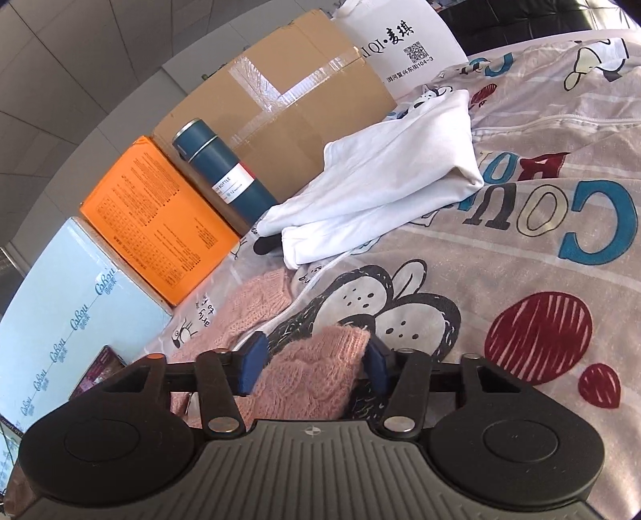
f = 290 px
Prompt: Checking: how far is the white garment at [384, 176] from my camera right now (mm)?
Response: 237 millimeters.

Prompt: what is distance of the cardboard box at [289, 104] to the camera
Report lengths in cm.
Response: 49.0 centimeters.

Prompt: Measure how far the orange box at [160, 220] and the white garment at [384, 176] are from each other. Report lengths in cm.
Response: 43.1 centimeters.

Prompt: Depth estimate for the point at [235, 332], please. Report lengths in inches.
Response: 9.7 inches.

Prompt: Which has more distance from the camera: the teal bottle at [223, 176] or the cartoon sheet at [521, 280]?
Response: The teal bottle.

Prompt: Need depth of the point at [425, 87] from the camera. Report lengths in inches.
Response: 16.3 inches.

